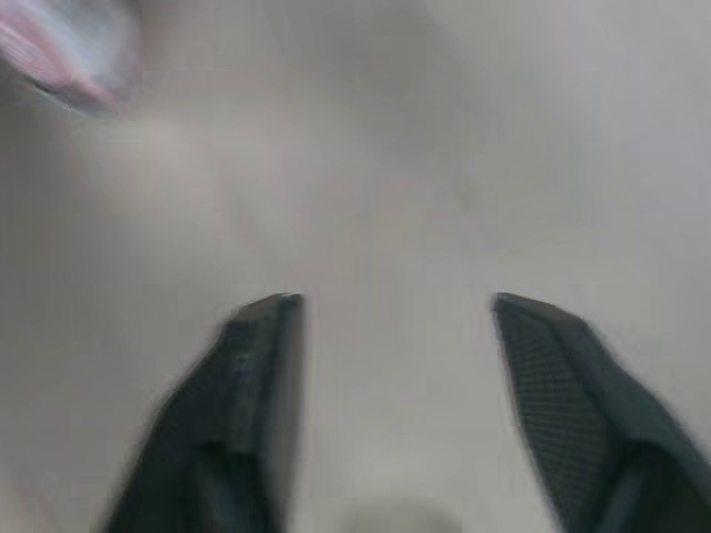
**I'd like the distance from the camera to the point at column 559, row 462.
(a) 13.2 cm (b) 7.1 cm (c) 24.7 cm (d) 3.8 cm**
(b) 7.1 cm

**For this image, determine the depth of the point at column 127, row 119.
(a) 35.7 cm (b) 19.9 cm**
(b) 19.9 cm

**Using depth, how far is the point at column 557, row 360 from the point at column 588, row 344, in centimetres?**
0.6 cm

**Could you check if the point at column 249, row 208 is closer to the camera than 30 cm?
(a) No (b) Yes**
(b) Yes

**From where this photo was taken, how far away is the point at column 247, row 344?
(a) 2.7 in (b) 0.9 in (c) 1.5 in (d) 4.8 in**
(a) 2.7 in

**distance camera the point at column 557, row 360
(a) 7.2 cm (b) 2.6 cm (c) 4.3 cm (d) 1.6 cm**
(a) 7.2 cm

